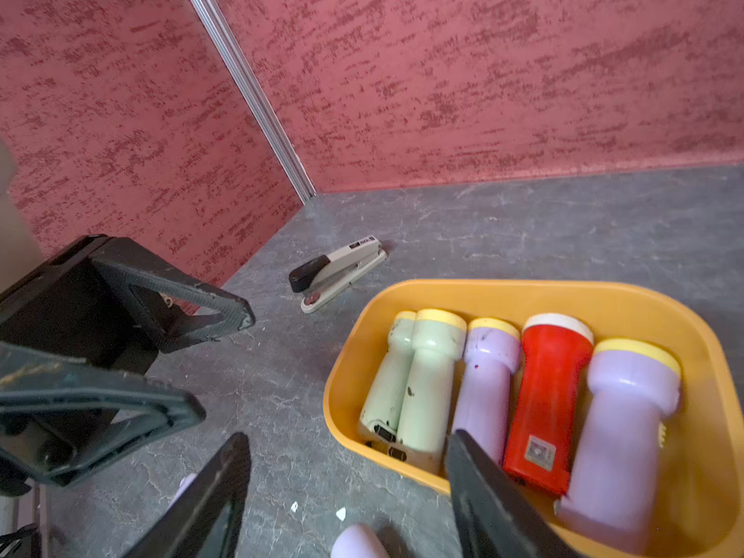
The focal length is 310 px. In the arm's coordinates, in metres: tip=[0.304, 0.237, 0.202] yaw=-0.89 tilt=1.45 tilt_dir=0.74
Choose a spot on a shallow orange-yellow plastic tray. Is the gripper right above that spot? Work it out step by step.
Shallow orange-yellow plastic tray: pixel (707, 512)
Going straight down, the gripper lands: below the image
Offset right in the image ≈ 0.123 m
Offset up in the image ≈ 0.019 m
Image right, in the arm's axes = (cos(yaw), sin(yaw)) = (cos(-0.89), sin(-0.89)) = (0.629, -0.777)
Image up, in the arm's axes = (-sin(yaw), cos(yaw)) = (0.777, 0.629)
Move = offset right · image right + offset up · image up = 0.123 · (0.629, -0.777) + 0.019 · (0.777, 0.629) = (0.092, -0.084) m
New position = tip + move = (0.304, 0.237) + (0.092, -0.084) = (0.396, 0.153) m
Distance to move = √(0.092² + (-0.084)²) = 0.125 m
Lined up (within 0.02 m)? 0.125 ≥ 0.02, so no
